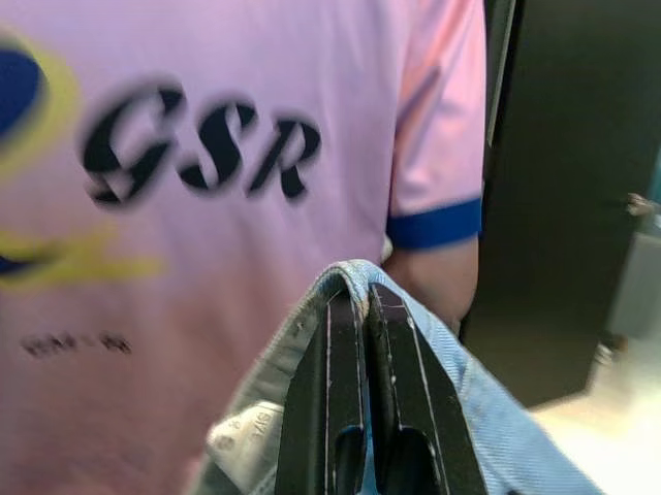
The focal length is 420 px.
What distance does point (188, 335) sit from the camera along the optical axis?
0.867 ft

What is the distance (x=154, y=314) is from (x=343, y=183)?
139 millimetres

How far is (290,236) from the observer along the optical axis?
0.852ft

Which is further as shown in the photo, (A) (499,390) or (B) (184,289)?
(B) (184,289)

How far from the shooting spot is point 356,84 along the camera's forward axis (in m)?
0.241

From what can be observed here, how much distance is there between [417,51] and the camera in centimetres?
24.9

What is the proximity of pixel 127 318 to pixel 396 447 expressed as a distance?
0.222 meters

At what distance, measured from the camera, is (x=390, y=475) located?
0.231ft

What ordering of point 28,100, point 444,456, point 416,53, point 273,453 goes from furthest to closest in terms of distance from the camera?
point 416,53, point 28,100, point 273,453, point 444,456

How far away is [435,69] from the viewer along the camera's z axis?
0.253 m

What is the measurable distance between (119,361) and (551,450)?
0.784 feet

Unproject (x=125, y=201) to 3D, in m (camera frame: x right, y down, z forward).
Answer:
(-0.108, -0.024, 0.222)

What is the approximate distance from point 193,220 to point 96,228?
0.049 m

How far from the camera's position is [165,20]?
0.196 m

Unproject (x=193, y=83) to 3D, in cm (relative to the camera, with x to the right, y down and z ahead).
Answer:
(-6.8, -8.2, 20.9)

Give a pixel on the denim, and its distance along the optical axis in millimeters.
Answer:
(486, 413), 114 millimeters

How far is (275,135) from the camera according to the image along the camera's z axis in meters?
0.233
